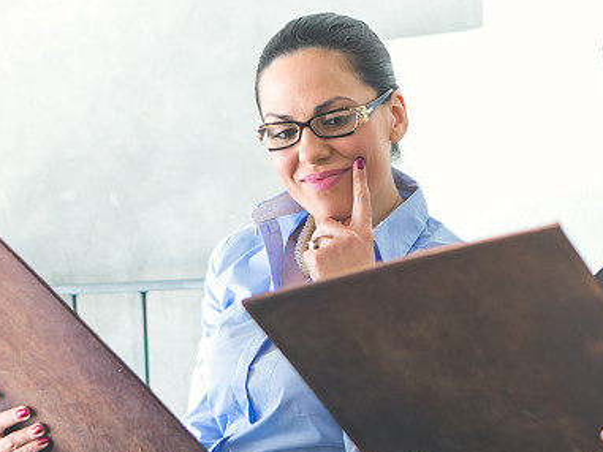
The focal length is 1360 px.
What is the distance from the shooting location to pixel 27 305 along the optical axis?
4.95ft

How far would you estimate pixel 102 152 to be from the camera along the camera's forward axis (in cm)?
448

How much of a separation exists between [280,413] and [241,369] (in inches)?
3.9

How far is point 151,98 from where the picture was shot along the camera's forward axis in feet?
14.3

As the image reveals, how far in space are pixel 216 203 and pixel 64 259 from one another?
2.13ft

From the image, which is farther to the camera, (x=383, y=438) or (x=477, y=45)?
(x=477, y=45)

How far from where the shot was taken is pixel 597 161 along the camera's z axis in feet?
8.07

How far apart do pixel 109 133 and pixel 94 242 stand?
36 centimetres

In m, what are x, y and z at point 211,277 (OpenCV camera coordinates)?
(-0.15, 0.08, 2.24)

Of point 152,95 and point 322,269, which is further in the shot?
point 152,95

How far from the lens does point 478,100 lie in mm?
2600

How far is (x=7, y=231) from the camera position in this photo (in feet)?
15.3

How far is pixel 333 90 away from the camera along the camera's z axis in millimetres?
2088

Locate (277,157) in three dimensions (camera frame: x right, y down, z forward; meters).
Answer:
(-0.04, -0.11, 2.10)

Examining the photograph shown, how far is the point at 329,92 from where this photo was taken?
209 centimetres

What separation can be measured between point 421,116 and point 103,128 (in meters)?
1.99

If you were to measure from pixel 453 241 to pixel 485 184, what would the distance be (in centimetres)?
51

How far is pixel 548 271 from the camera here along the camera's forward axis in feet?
3.40

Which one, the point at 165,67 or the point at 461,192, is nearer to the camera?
the point at 461,192

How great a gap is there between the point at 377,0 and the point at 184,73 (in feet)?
2.44

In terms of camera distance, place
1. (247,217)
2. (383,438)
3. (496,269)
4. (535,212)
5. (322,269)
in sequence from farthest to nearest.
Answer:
(247,217) > (535,212) > (322,269) > (383,438) > (496,269)

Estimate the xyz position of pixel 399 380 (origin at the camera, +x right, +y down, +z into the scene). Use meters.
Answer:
(0.09, 0.14, 1.20)

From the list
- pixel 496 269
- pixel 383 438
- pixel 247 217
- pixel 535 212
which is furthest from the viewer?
pixel 247 217
